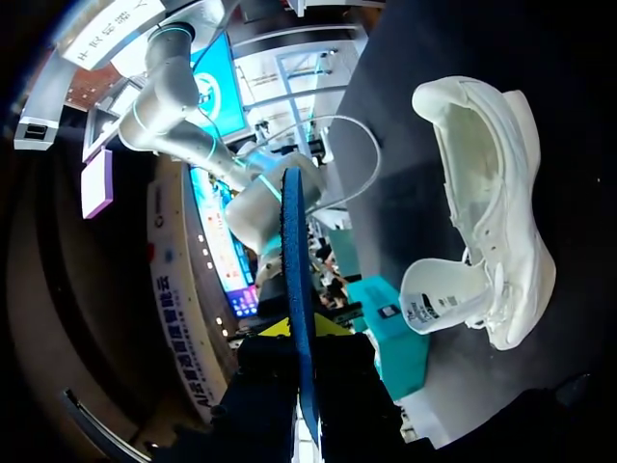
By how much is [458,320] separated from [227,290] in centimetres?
755.6

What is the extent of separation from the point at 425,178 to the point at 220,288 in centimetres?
745.1

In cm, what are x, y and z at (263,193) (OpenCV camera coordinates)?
(-6.6, -6.5, 30.1)

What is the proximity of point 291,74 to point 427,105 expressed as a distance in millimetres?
3248

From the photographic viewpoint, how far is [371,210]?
2.156 feet

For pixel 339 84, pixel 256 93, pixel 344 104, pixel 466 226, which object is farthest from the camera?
pixel 256 93

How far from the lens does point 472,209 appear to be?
144 millimetres

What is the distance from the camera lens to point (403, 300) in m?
0.129

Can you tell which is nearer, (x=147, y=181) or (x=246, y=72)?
(x=246, y=72)

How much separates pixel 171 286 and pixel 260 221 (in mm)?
5799

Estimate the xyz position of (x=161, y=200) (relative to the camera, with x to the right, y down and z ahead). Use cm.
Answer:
(-417.4, -103.4, 471.3)

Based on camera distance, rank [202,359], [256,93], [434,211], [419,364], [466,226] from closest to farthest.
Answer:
[466,226] → [434,211] → [419,364] → [256,93] → [202,359]

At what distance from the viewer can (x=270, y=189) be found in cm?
30.0

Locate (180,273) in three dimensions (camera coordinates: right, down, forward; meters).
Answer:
(-3.426, 1.012, 4.722)

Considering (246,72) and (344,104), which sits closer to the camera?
(344,104)

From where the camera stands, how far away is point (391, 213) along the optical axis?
504 millimetres

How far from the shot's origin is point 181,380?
3.882 m

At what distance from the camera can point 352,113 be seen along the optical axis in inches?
20.87

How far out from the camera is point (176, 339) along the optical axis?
167.89 inches

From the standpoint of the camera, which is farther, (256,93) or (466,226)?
(256,93)

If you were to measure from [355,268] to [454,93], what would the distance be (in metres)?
1.220

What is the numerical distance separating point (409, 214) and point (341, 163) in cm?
52.1

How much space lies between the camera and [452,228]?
0.887ft
